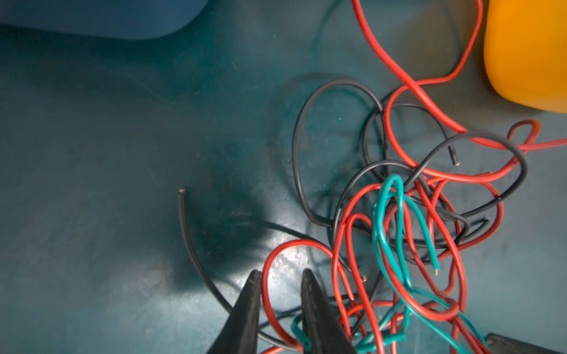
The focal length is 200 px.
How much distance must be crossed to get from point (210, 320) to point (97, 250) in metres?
0.07

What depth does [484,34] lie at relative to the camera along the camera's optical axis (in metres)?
0.15

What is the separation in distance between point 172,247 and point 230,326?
0.180 ft

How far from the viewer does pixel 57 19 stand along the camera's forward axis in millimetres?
80

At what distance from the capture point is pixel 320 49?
0.12 meters

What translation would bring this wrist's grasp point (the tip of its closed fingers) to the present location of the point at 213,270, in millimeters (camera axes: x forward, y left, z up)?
(17, 36, -1)

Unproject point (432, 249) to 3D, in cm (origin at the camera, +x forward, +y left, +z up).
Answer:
(12.1, -9.4, -4.5)

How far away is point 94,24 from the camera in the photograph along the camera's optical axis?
0.08 meters

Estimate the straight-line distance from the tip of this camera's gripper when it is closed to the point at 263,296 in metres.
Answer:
0.008

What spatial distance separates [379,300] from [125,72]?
20.3 cm

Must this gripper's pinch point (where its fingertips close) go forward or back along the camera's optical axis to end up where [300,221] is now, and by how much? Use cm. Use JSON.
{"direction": "forward", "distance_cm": 2.9}

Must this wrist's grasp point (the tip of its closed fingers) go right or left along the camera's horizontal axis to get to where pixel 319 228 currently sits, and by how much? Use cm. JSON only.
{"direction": "right", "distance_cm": 2.6}

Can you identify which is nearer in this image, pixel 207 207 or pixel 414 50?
pixel 207 207

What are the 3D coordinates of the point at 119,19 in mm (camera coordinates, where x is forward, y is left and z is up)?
(85, 69, 60)

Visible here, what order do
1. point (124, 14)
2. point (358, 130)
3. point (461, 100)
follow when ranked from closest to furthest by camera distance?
point (124, 14) < point (358, 130) < point (461, 100)

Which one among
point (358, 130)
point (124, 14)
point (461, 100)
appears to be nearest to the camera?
point (124, 14)

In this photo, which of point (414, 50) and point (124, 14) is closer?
point (124, 14)

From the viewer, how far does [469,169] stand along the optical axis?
163 mm

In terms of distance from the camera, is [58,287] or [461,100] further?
[461,100]

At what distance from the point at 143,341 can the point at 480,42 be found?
0.959 feet

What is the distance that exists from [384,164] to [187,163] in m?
0.11

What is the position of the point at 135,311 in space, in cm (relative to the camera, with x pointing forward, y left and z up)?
(10.2, 7.4, -6.8)

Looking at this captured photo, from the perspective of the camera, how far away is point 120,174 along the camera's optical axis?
0.311 ft

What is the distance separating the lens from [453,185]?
0.16 m

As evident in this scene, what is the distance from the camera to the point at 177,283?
106mm

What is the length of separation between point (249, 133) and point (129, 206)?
0.07 meters

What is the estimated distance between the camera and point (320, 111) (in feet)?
0.40
